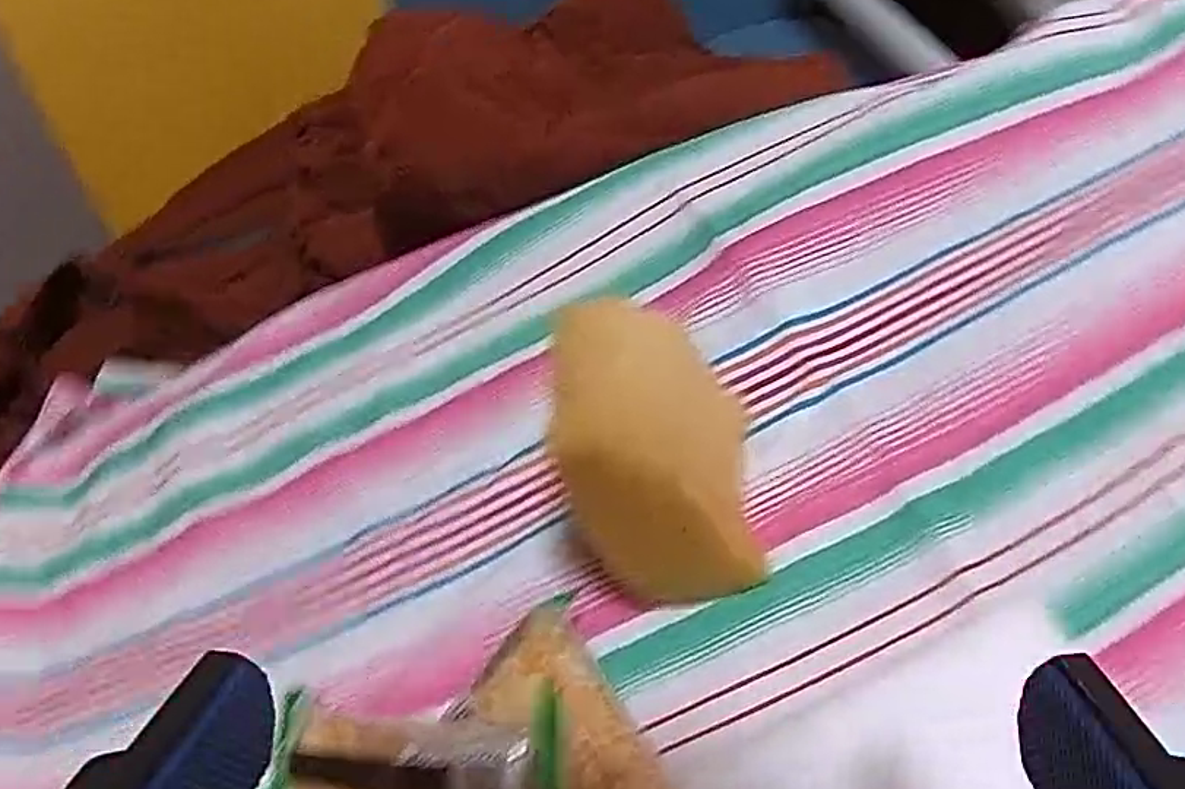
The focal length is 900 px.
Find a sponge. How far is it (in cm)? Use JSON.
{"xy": [643, 421], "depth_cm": 20.1}
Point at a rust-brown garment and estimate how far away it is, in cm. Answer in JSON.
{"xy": [465, 119], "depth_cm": 36.9}
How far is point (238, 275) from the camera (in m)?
0.65
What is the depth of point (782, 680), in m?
0.22
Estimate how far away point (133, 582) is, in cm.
30.4
